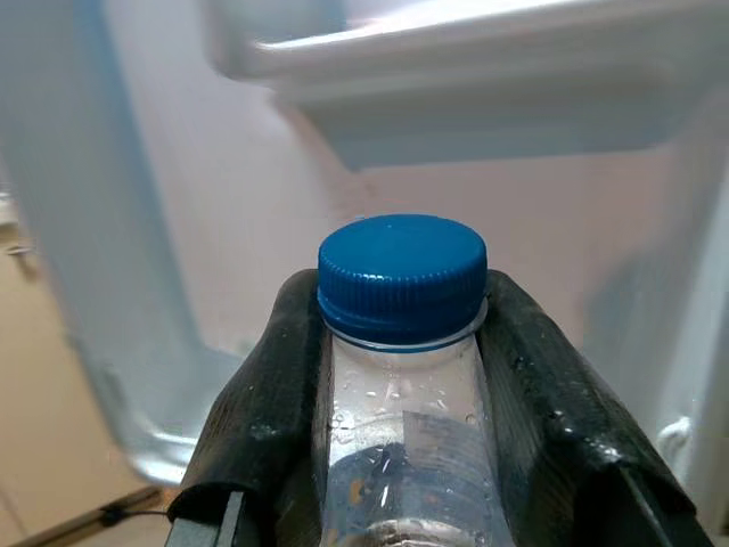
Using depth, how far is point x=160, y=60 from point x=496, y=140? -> Approx. 18.2cm.
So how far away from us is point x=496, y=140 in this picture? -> Approx. 19.8cm.
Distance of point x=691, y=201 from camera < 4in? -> No.
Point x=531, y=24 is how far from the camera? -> Approx. 14.8cm.
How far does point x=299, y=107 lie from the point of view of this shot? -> Approx. 22.8cm.
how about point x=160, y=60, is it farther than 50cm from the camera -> No.
